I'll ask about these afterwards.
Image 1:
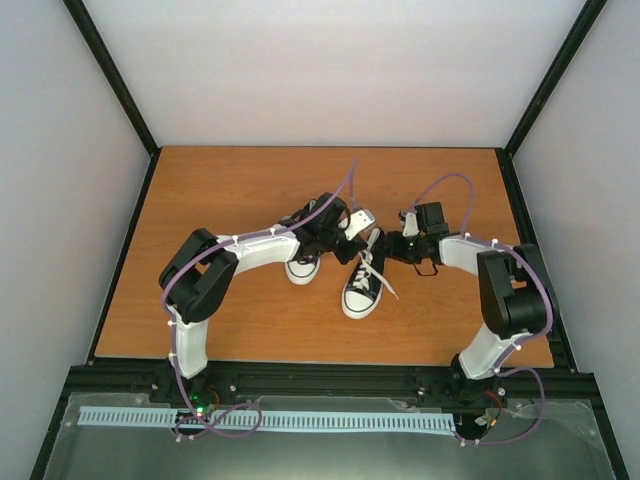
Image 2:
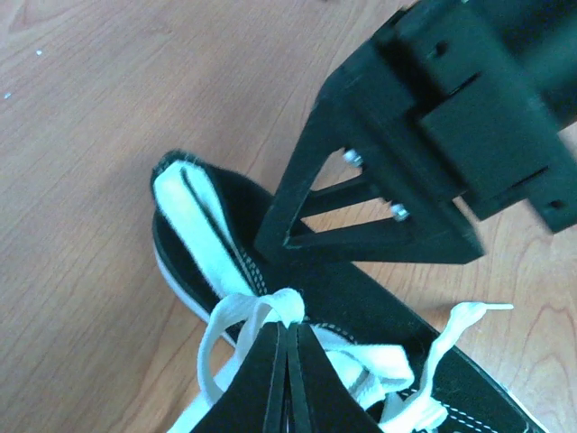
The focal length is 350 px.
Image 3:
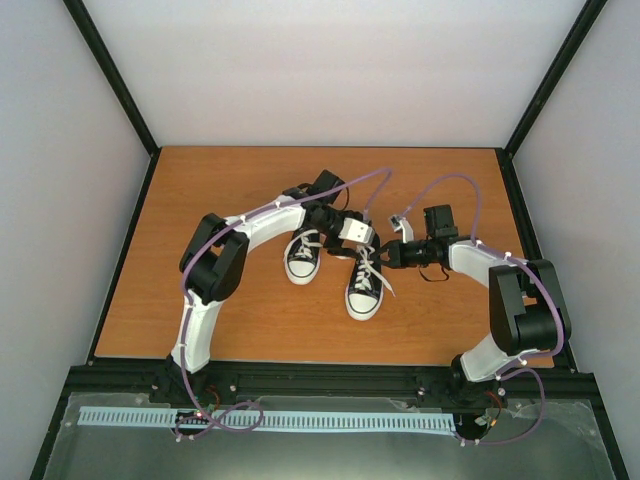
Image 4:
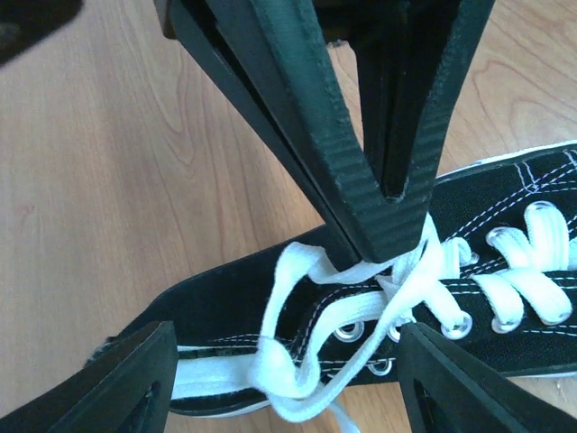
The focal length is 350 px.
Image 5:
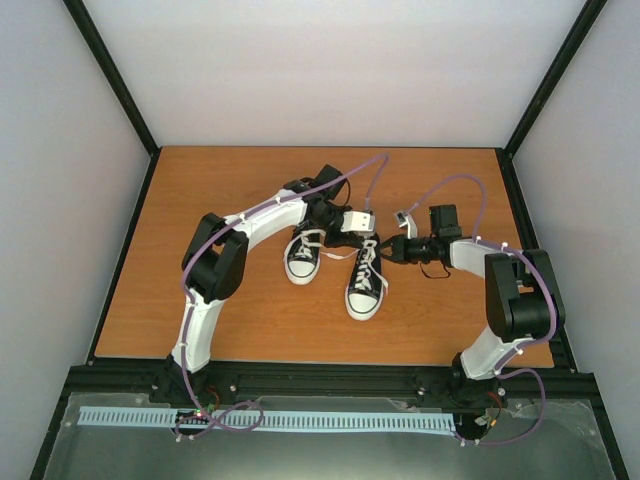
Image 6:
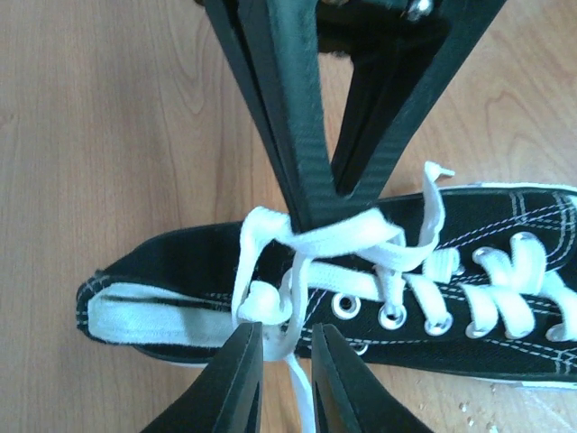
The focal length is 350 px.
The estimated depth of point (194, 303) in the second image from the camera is 150 mm.
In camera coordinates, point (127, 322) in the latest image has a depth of 124 mm.
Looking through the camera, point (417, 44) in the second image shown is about 73 mm away.
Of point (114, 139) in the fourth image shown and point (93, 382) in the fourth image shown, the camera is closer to point (93, 382) in the fourth image shown.
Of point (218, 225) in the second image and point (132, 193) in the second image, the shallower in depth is point (218, 225) in the second image.
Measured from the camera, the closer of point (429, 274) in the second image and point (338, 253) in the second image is point (338, 253) in the second image.
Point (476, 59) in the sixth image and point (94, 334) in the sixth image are 247 mm apart.
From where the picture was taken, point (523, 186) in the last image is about 162 mm away.
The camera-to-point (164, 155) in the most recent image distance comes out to 209 mm.
